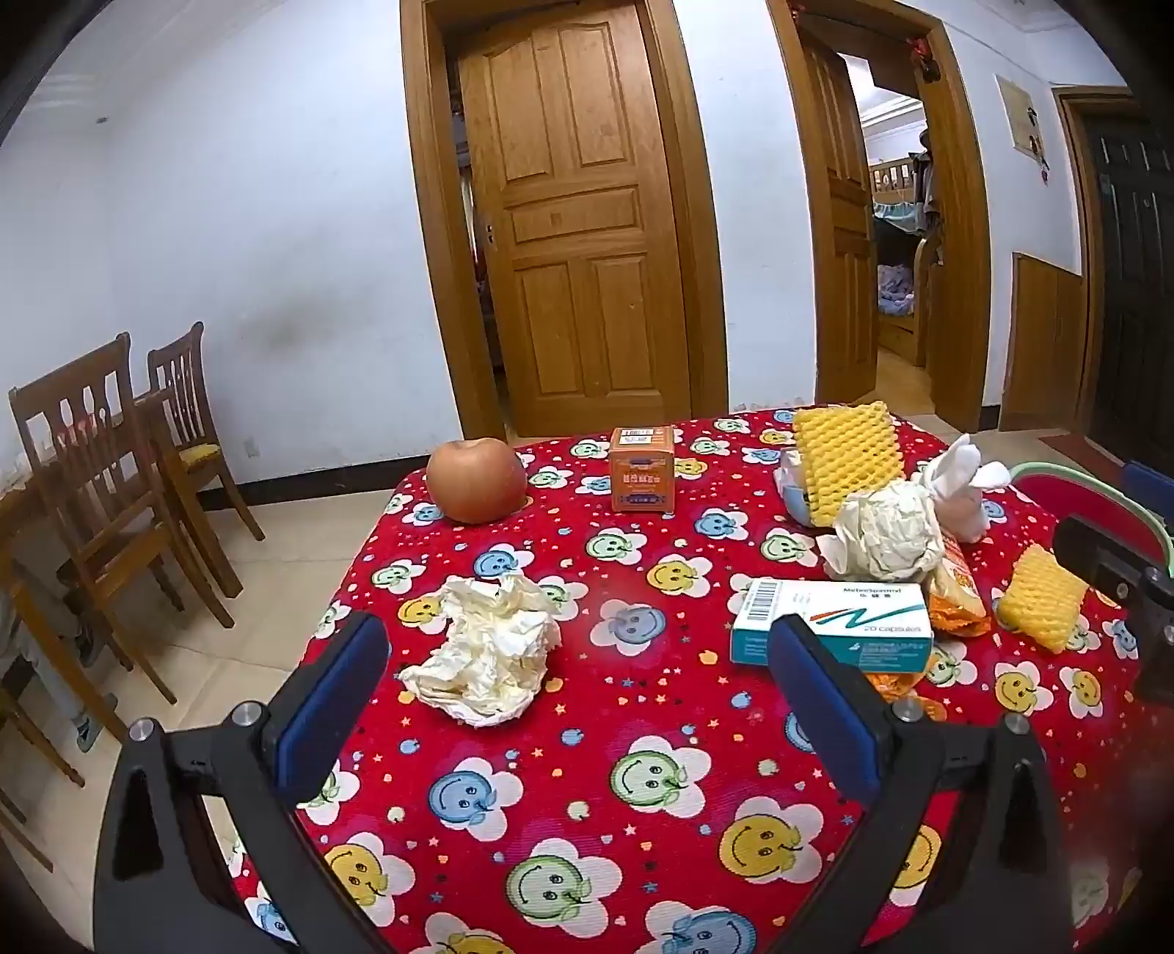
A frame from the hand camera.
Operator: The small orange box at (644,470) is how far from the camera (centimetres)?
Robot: 30.5
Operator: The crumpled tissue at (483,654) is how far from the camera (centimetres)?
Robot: 17.9
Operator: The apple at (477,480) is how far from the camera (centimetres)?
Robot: 32.1
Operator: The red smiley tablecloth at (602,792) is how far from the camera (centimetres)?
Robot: 14.2
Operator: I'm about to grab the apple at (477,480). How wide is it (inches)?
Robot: 3.0
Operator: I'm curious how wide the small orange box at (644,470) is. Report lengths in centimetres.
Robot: 4.4
